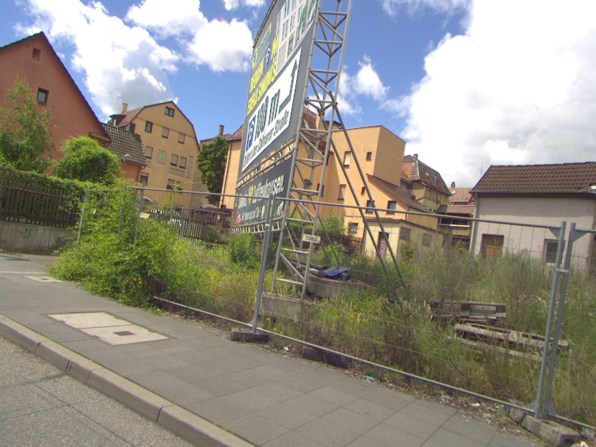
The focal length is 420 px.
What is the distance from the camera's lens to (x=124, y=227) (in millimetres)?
8029

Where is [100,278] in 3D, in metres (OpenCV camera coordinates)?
(-3.70, 1.01, 7.83)

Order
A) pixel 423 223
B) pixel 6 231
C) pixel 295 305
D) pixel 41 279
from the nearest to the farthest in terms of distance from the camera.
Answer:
pixel 295 305 → pixel 41 279 → pixel 6 231 → pixel 423 223

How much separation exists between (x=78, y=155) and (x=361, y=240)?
21.7 meters

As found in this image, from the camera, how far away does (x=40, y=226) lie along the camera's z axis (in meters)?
13.7

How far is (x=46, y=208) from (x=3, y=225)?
136cm

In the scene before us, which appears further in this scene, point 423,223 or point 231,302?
point 423,223

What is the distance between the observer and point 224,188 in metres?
46.5

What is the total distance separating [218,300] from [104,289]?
247 cm

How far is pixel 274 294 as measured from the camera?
22.8ft

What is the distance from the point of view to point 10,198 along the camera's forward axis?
13.3 m

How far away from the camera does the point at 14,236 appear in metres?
13.1

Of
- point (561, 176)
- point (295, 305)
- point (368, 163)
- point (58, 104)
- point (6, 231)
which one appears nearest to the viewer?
point (295, 305)

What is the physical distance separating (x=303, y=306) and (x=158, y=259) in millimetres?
2629

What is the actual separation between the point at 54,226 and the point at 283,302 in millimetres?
11102

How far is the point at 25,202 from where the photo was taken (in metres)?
13.8

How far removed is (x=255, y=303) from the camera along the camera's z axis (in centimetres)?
669

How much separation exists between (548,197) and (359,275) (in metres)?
12.1

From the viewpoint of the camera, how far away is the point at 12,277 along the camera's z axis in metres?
8.10

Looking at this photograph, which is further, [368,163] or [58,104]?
[368,163]

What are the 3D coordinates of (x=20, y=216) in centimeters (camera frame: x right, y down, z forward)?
(-872, -22, 1319)

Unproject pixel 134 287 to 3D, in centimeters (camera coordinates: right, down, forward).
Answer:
(-280, 106, 716)

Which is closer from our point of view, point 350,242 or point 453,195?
point 350,242
